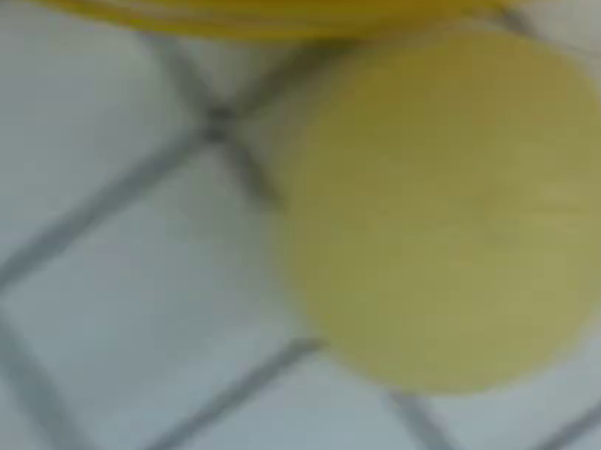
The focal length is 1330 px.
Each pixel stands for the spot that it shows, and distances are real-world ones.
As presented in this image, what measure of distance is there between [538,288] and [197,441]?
64mm

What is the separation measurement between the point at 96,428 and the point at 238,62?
0.220ft

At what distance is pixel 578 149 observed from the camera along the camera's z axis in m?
0.207

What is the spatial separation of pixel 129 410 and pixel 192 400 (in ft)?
0.036

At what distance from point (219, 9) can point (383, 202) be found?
5.0cm

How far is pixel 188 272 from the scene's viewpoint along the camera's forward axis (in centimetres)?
22.8

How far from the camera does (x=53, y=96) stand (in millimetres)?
226

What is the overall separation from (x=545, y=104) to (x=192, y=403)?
77mm

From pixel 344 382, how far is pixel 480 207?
1.72 inches

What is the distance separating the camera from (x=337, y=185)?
0.683 ft

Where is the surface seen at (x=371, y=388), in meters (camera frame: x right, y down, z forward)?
(0.012, 0.028, 0.230)

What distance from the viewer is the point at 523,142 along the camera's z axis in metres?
0.206

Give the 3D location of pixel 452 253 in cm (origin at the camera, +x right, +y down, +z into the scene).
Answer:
(2.3, 0.4, 20.5)

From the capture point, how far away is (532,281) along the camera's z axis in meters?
0.207

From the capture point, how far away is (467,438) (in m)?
0.230

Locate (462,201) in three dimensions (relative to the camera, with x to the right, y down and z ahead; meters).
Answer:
(0.025, -0.004, 0.205)

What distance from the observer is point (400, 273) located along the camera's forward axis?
206 millimetres

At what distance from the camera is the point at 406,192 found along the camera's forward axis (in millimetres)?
206
